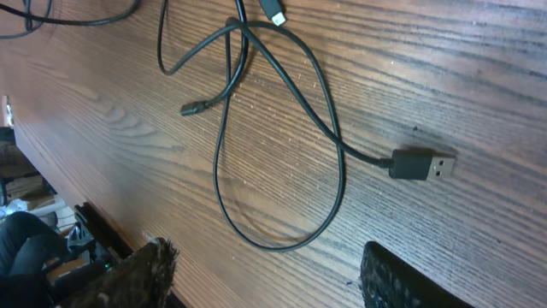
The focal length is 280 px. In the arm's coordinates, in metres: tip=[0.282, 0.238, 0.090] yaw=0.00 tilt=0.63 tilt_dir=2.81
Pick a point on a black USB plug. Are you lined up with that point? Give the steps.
Black USB plug: at (423, 165)
Where the gripper would land if lowered vertically: (363, 177)
Error right in the image ≈ 0.034 m
Error up in the image ≈ 0.017 m
Image right, in the arm's axes = (cos(yaw), sin(yaw)) = (cos(0.00), sin(0.00)) = (1.000, 0.000)
Image up, in the arm's axes = (-sin(yaw), cos(yaw)) = (0.000, 1.000)
Move = error right × image right + error up × image up = 0.034 × (1.000, 0.000) + 0.017 × (0.000, 1.000) = (0.034, 0.017) m
New position = tip + move = (0.282, 0.238) + (0.034, 0.017) = (0.316, 0.255) m
Length of the move = √(0.034² + 0.017²) = 0.038 m
Lined up (within 0.02 m)? 0.038 ≥ 0.02, so no
